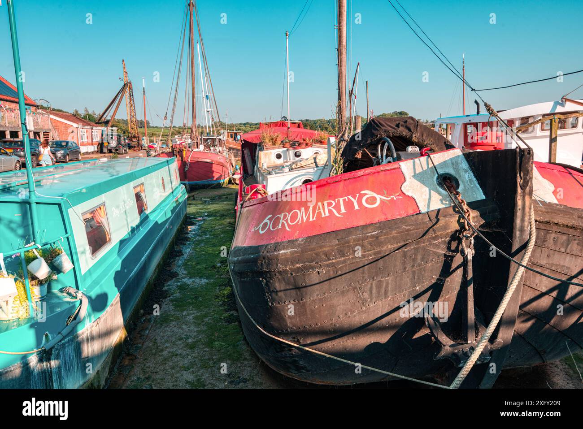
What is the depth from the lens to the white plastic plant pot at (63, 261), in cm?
360.2
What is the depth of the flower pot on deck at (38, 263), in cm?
337.9
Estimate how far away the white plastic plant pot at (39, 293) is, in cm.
362.3
